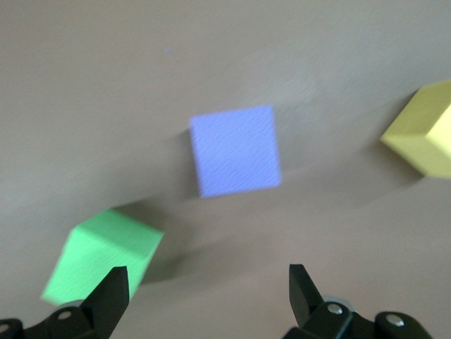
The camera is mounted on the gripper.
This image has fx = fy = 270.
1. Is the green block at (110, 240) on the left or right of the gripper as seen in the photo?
For alignment with the green block at (110, 240), the direction of travel is left.
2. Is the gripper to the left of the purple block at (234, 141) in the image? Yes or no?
yes
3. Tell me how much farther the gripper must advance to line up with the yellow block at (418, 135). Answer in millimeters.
The remaining forward travel before the fingers are even with the yellow block at (418, 135) is 61mm.
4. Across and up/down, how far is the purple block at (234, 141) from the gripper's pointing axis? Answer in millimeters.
The in-plane displacement from the gripper axis to the purple block at (234, 141) amounts to 17mm right and 76mm up.
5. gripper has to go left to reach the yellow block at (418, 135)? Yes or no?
no
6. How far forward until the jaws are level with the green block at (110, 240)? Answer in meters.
Along the gripper's pointing direction, the green block at (110, 240) lies ahead of the fingertips by 0.047m.
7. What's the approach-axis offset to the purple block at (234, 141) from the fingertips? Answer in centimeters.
The approach depth from the fingertips to the purple block at (234, 141) is about 4.9cm.
